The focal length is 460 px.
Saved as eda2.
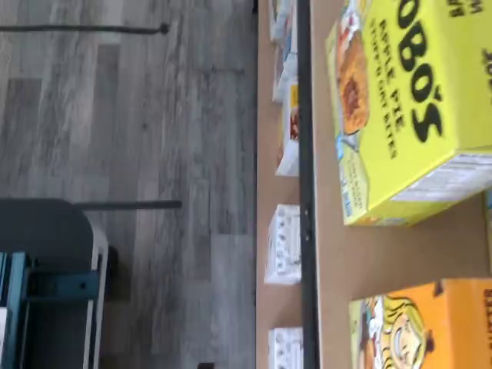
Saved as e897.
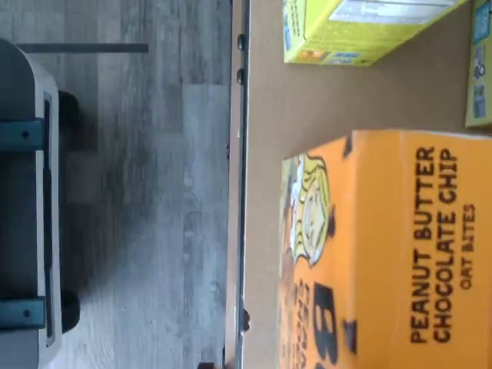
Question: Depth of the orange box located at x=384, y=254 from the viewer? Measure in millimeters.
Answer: 112

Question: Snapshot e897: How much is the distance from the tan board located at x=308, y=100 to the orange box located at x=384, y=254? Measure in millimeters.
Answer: 162

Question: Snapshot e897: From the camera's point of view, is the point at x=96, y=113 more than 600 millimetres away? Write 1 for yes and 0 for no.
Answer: 1

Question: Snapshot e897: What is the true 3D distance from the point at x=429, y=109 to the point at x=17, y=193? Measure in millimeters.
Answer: 560

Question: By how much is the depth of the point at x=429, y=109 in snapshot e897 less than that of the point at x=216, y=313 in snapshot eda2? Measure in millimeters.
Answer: 741

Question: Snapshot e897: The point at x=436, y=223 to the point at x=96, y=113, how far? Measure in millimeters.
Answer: 935

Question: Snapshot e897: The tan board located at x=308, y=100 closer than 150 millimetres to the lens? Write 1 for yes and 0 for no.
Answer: 0

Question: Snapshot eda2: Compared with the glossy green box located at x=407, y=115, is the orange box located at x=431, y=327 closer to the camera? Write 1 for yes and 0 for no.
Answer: 1

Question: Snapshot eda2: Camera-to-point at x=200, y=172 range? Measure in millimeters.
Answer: 1095

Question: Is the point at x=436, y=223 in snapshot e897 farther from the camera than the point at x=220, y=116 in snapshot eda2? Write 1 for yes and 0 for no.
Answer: 0

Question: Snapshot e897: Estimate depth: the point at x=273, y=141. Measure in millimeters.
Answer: 259

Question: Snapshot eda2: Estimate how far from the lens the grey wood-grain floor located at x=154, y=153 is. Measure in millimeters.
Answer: 1109

